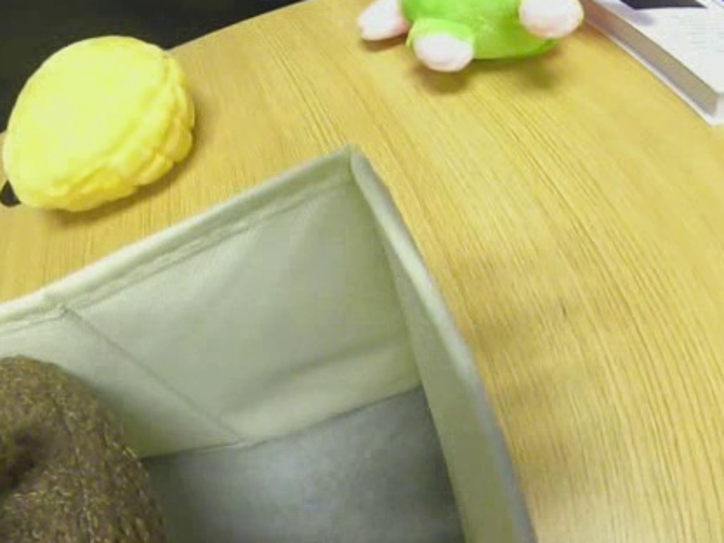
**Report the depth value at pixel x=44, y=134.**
0.351 m.

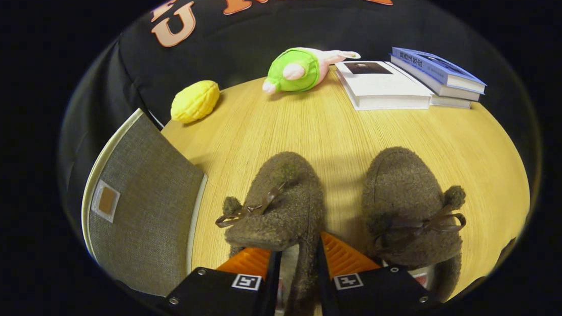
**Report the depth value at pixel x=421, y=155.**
0.167 m.

